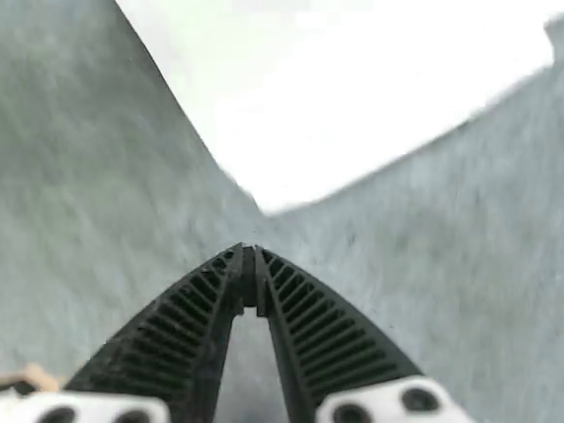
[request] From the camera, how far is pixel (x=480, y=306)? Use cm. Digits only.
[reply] 24.8
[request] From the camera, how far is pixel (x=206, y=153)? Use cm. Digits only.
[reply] 20.7
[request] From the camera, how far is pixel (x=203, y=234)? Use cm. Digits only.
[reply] 22.1
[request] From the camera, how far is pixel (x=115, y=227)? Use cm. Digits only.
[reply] 21.5
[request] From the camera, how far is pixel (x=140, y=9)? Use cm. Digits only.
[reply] 18.4
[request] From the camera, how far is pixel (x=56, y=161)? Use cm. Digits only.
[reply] 20.3
